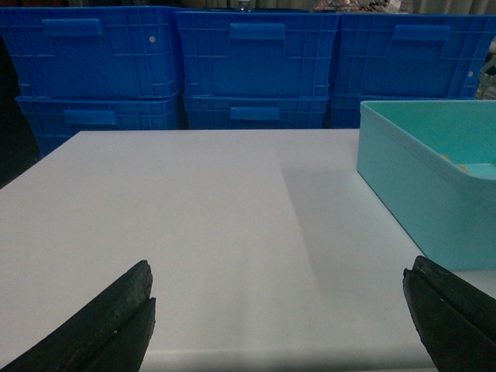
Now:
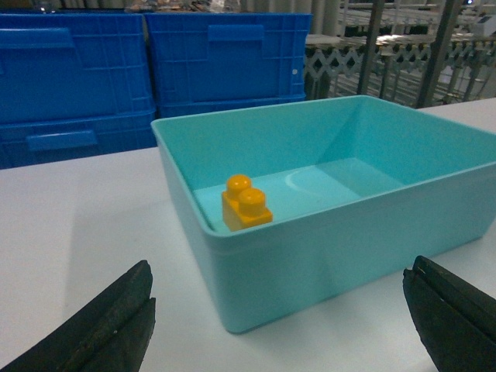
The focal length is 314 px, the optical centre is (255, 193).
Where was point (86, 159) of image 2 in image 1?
[272, 131]
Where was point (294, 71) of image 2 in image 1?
[470, 73]
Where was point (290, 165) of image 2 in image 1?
[465, 159]
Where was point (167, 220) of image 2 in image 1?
[356, 184]
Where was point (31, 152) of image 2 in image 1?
[229, 120]
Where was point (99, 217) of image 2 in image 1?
[298, 173]
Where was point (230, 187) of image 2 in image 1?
hidden
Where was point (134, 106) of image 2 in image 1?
[314, 92]
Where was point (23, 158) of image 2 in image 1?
[222, 124]
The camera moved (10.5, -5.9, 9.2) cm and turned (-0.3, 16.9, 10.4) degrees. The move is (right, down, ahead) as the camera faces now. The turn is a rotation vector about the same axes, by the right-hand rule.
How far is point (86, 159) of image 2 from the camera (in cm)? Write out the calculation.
Match in image 1: (272, 131)
Lens distortion: small
Corrected for the turn = (272, 131) rotated by (0.3, -16.9, -10.4) degrees = (166, 134)
Disparity in x = 166 - 86 = 80 px
Pixels from centre = 166 - 255 = -89 px
Depth = (focal length × move right - pixels from centre × move ahead) / disparity = (314 × 10.5 - (-89) × 9.2) / 80 = (3297 - (-818.8)) / 80 = 4115.8 / 80 = 51.4 cm
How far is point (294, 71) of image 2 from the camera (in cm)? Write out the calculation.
Match in image 1: (470, 73)
Lens distortion: small
Corrected for the turn = (470, 73) rotated by (0.3, -16.9, -10.4) degrees = (334, 62)
Disparity in x = 334 - 294 = 40 px
Pixels from centre = 334 - 255 = 79 px
Depth = (focal length × move right - pixels from centre × move ahead) / disparity = (314 × 10.5 - 79 × 9.2) / 40 = (3297 - 726.8) / 40 = 2570.2 / 40 = 64.3 cm
